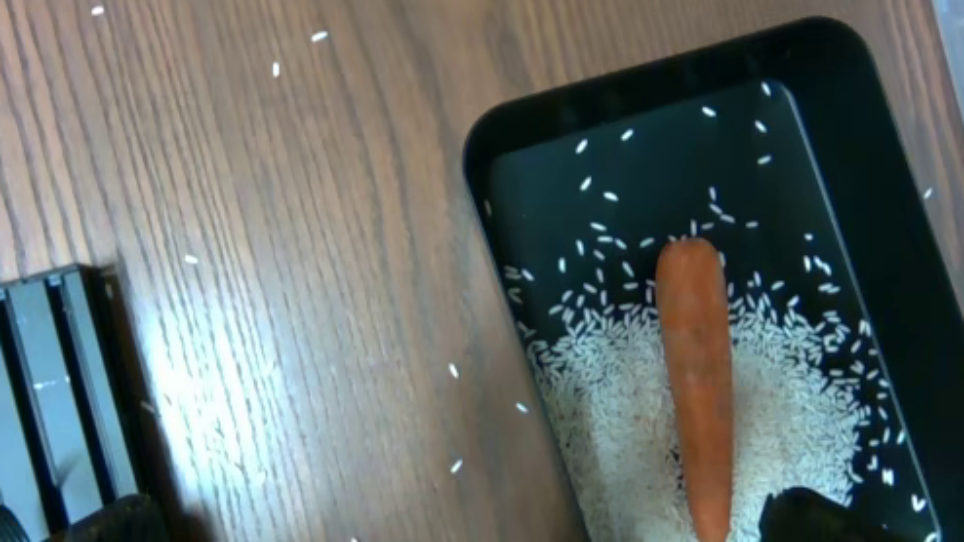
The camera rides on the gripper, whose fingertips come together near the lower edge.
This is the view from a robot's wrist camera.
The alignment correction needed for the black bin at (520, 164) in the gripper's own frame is 24 mm right and 3 mm up.
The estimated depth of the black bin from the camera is 280 mm.
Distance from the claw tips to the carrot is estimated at 190 mm.
